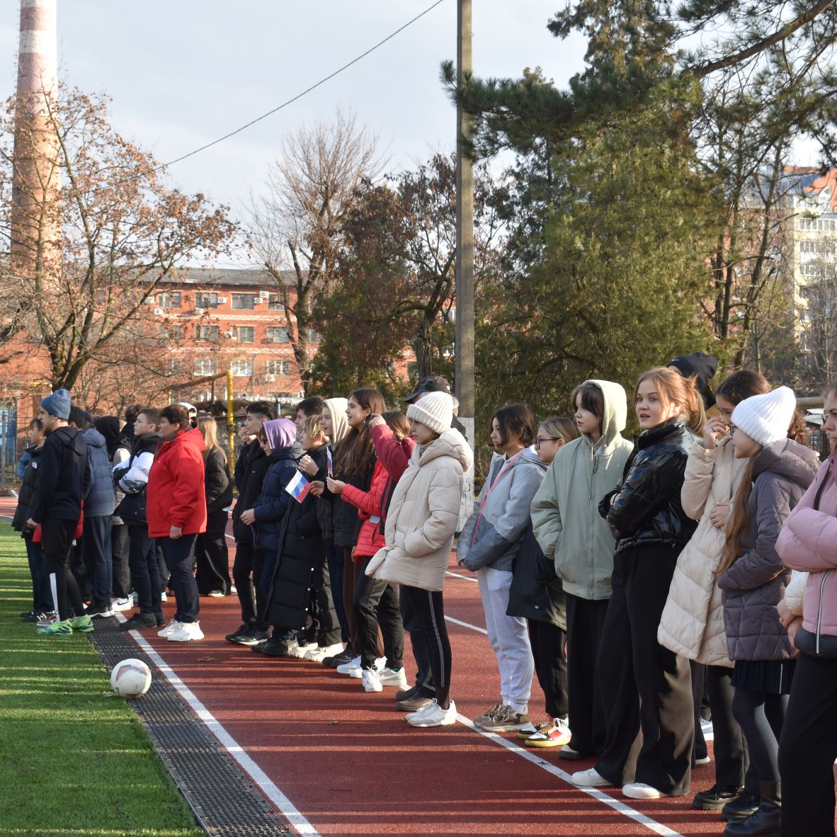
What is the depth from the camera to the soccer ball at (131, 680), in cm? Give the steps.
Opposite edges: (110, 678), (152, 678)
Real size parallel to the image plane ≈ 28.8 cm
Size in pixels = 152 - 110 = 42 px
Focal length ≈ 1190 px
Depth = focal length × real size / size in pixels = 1190 × 28.8 / 42 = 816.0 cm
